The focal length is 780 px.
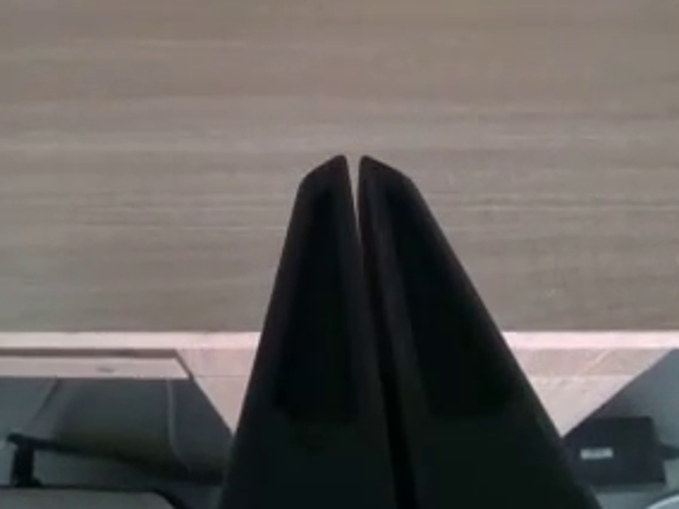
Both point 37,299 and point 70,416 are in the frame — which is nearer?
point 37,299

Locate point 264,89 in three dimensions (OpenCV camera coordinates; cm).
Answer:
(-5.0, -10.9, 51.1)

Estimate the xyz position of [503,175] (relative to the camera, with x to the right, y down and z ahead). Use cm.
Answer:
(9.9, -4.9, 48.6)

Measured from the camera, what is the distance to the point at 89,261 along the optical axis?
45.8cm

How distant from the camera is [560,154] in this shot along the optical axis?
491 mm

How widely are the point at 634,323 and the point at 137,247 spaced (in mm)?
290

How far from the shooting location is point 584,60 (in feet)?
1.704

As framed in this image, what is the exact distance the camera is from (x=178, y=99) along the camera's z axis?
0.507 m

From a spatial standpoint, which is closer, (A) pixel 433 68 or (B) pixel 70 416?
(A) pixel 433 68

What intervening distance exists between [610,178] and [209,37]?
277 millimetres

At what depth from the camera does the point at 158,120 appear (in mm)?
500

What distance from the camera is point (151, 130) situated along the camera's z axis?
0.497m

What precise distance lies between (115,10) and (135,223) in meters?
0.171

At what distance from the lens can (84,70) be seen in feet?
1.693

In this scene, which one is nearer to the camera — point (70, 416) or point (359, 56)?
point (359, 56)

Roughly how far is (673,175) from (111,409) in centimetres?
86.6

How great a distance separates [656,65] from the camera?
519 millimetres

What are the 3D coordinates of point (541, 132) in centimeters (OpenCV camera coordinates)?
(12.6, -7.7, 49.8)

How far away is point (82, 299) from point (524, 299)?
255 mm

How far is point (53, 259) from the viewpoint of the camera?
1.505 ft

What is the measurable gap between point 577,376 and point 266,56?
1.052 ft
